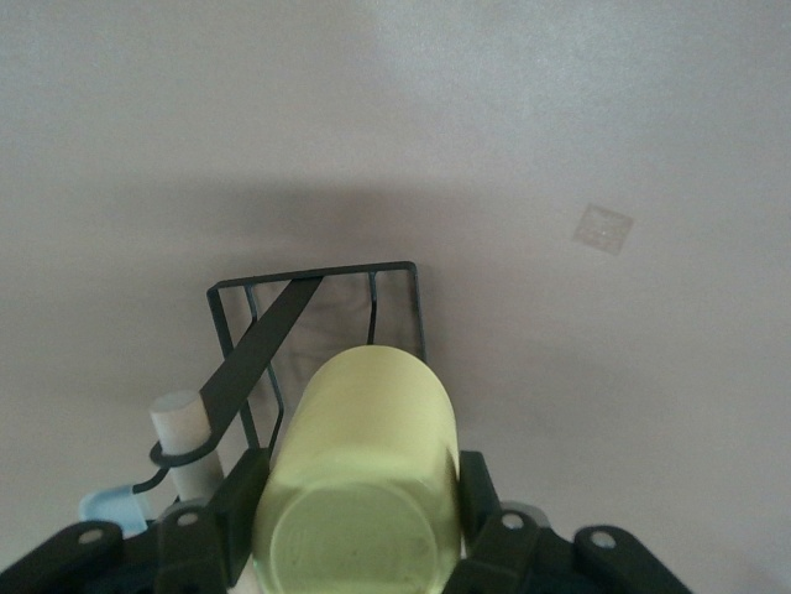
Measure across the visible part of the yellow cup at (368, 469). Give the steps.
Actual span ≈ 5.4 cm
Edges: (273, 469), (457, 469)
Span in the image = 457 − 273 = 184 px
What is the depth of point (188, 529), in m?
0.109
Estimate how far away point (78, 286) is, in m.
0.315
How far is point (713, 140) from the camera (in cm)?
26.1
